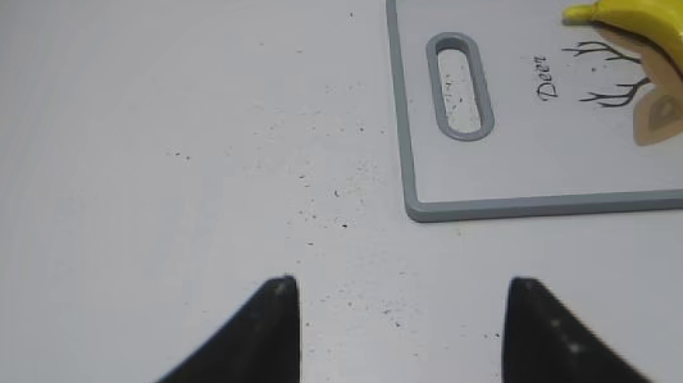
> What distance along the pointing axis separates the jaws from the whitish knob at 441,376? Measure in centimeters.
Not in view
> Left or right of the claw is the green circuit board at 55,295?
Not visible
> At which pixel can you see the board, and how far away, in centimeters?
413,164, 40.7 cm
